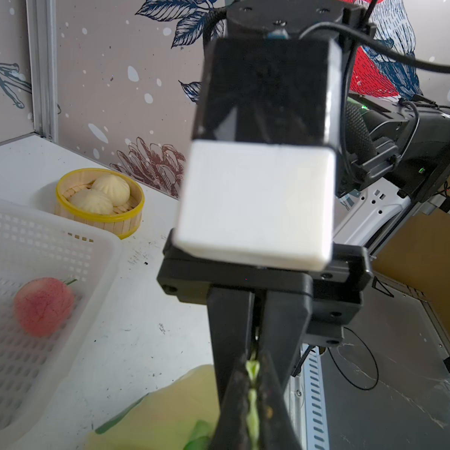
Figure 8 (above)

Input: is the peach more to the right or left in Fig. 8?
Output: Left.
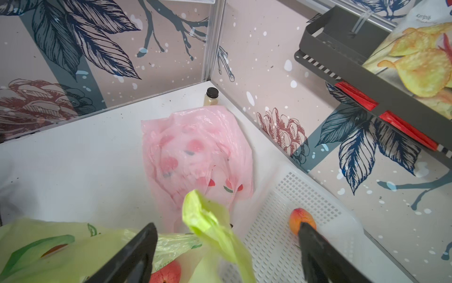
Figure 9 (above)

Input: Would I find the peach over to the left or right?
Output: Right.
